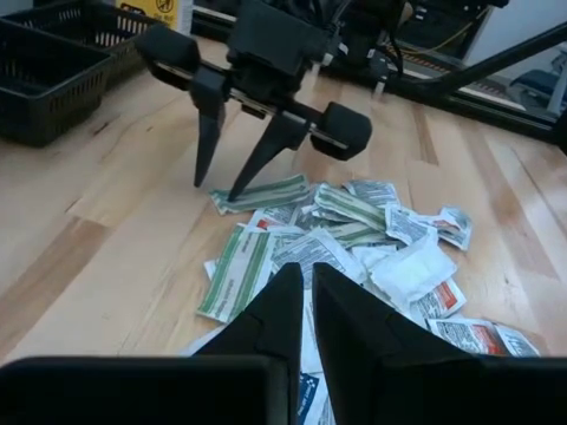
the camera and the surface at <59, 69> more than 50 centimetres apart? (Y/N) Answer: N
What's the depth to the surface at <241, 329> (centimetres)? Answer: The surface at <241, 329> sits about 6.6 centimetres away.
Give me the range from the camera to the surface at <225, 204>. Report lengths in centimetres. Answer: Roughly 30.5 centimetres.
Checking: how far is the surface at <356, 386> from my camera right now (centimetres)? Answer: It's 7.0 centimetres away.
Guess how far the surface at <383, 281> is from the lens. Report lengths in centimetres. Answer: Approximately 25.6 centimetres.
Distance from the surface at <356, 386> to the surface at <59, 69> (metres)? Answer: approx 0.405 metres
